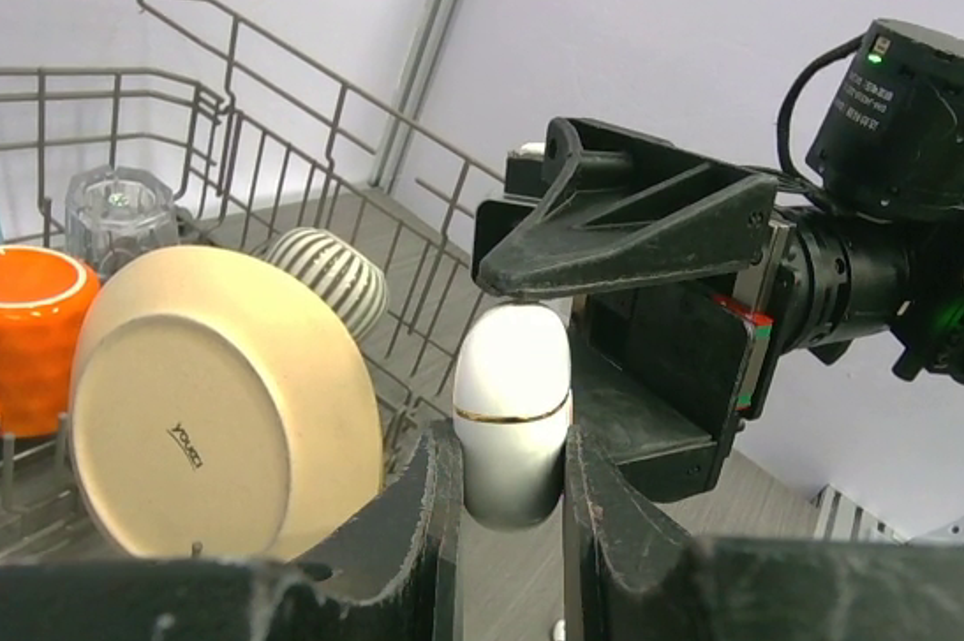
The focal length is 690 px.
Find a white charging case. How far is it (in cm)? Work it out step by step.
Location: (513, 393)
Edges: (512, 303), (512, 530)
Span in the image = 530 − 303 = 227 px
Actual span ≈ 4.4 cm
Distance = focal length × actual span / span in the image = 690 × 4.4 / 227 = 13.4 cm
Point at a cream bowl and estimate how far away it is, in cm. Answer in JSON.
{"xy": [222, 398], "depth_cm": 31.9}
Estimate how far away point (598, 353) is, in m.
0.26
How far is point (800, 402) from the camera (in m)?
0.81
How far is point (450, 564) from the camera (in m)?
0.11
